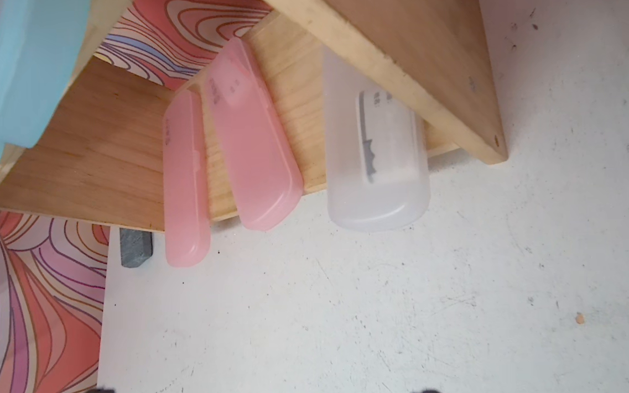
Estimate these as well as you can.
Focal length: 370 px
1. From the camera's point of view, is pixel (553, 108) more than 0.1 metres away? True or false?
True.
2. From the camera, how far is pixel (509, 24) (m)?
0.32 metres.
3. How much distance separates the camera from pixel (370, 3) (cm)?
16 centimetres.
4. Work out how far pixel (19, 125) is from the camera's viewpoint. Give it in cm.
12 centimetres.
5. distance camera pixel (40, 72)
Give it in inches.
4 inches.
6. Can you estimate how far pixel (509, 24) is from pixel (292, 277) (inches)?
12 inches.
